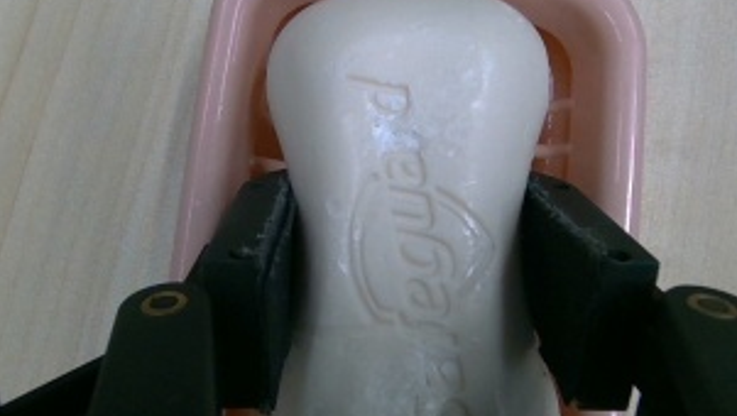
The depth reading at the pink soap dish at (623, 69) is 0.099 m.
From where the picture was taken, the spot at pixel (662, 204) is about 0.131 m away.
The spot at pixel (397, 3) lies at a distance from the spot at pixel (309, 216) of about 0.035 m.
